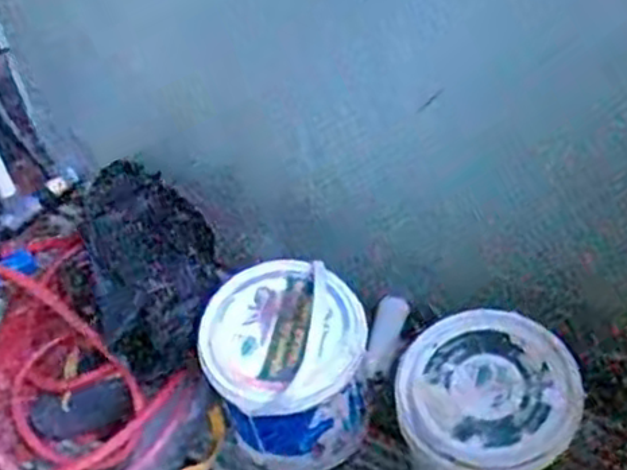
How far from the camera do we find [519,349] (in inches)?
35.68

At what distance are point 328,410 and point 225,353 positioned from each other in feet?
0.48

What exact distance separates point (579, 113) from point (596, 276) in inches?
6.83

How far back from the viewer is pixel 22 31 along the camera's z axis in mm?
1167

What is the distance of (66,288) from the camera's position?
3.914ft

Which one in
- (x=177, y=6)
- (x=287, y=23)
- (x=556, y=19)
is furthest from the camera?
(x=177, y=6)

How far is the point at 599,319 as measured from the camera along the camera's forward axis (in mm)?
933

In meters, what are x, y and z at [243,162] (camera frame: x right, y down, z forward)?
(-0.092, -0.095, 1.145)

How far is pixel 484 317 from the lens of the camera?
3.081ft

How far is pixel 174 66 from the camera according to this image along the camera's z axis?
123.2 cm

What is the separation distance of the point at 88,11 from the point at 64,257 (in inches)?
13.39

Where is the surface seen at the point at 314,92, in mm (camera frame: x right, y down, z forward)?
(2, -175, 1069)

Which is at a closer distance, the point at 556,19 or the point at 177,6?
the point at 556,19

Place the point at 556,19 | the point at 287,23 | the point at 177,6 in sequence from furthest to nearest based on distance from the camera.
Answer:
1. the point at 177,6
2. the point at 287,23
3. the point at 556,19

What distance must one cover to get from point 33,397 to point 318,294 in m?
0.44

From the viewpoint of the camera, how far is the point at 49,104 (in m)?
1.24

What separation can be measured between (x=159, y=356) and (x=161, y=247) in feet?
0.49

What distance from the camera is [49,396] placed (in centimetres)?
113.8

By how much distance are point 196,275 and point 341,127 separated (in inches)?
10.84

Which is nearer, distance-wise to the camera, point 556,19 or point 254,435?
point 556,19

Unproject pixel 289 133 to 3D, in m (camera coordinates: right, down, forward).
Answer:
(-0.031, -0.128, 1.106)

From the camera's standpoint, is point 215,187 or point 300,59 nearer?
point 300,59

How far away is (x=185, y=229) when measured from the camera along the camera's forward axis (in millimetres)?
1163
